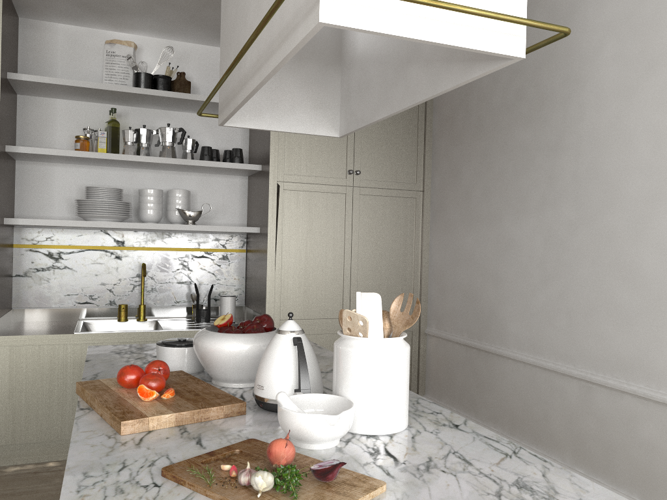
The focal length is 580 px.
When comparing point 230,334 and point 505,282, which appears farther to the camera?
point 505,282

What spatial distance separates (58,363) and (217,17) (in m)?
2.02

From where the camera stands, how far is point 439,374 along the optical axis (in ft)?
11.5

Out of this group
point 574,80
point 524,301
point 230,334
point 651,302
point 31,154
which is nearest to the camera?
point 230,334

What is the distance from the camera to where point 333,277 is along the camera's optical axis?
3.45 meters

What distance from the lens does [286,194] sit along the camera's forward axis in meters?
3.33

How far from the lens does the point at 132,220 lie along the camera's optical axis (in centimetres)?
351

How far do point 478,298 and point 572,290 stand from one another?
69 cm

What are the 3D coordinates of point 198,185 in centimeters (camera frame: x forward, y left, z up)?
(365, 85, 41)

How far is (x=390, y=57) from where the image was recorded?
1549 mm

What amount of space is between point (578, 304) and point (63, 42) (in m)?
3.12

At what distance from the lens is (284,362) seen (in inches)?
54.4

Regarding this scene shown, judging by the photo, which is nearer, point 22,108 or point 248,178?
point 22,108

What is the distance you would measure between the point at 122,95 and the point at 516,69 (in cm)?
212

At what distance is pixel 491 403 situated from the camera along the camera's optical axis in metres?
3.03

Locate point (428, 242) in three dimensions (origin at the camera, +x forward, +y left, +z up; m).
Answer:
(3.65, -0.60, 0.05)

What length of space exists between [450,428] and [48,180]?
2.91 m

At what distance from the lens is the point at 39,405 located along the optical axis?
9.41 feet

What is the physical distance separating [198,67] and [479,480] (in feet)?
10.6

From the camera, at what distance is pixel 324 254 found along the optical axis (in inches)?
135

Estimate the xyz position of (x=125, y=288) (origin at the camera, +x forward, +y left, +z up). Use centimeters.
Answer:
(349, 126, -23)

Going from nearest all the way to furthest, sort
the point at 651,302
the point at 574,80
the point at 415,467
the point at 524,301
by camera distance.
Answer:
the point at 415,467 < the point at 651,302 < the point at 574,80 < the point at 524,301

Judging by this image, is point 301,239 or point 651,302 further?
point 301,239
